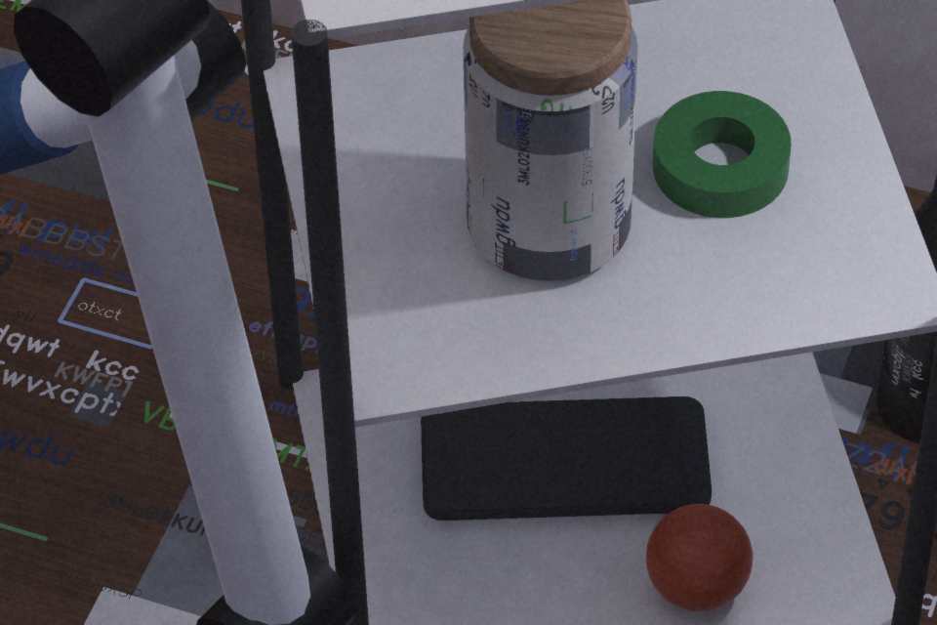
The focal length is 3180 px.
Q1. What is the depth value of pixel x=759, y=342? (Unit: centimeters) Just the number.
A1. 150

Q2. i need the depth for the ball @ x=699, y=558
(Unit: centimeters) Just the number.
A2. 168

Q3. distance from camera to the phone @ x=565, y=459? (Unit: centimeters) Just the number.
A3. 177

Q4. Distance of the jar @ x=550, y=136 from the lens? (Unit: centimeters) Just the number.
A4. 144

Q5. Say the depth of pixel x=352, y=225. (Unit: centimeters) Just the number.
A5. 155

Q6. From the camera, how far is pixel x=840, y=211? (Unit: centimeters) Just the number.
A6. 155

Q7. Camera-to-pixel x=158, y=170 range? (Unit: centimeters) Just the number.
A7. 129

